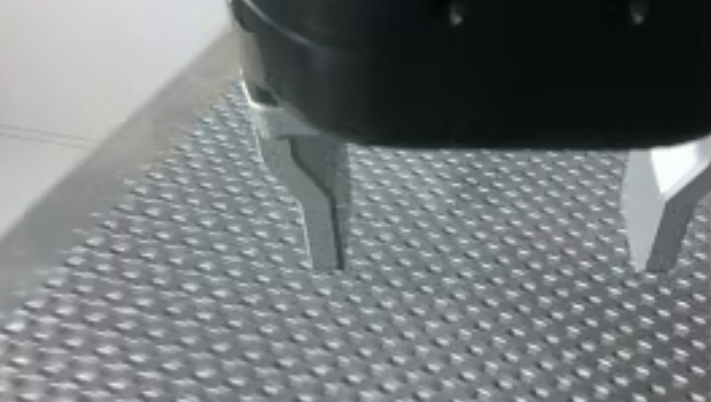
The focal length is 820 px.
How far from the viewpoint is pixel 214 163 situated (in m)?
0.622

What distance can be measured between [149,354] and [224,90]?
296 millimetres

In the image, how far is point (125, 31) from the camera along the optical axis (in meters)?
1.661

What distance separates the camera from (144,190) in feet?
1.963

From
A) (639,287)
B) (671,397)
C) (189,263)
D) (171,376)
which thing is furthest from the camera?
(189,263)

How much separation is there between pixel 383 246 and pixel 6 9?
56.82 inches

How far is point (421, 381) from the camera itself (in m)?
0.443

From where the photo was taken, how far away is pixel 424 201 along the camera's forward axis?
571 millimetres

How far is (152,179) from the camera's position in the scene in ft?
1.996

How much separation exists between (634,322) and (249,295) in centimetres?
23.1

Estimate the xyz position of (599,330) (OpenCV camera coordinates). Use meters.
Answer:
(0.141, 0.075, 0.464)

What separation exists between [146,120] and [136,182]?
0.085 m

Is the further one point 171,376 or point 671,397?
point 171,376

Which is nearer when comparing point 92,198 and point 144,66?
point 92,198

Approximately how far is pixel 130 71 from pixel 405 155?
122.5cm

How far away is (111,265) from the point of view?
1.752 ft

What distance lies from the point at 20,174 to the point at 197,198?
1381mm

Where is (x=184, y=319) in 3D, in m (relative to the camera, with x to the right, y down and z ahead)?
(-0.100, 0.070, 0.493)

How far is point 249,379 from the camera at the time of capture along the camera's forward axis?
1.484 feet

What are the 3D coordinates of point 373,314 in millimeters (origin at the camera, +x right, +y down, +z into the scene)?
(10, 67, 486)

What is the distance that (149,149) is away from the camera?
63.9 centimetres

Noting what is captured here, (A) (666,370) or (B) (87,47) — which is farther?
(B) (87,47)

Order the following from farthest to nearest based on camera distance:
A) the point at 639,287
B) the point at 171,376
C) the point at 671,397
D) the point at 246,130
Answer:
1. the point at 246,130
2. the point at 639,287
3. the point at 171,376
4. the point at 671,397
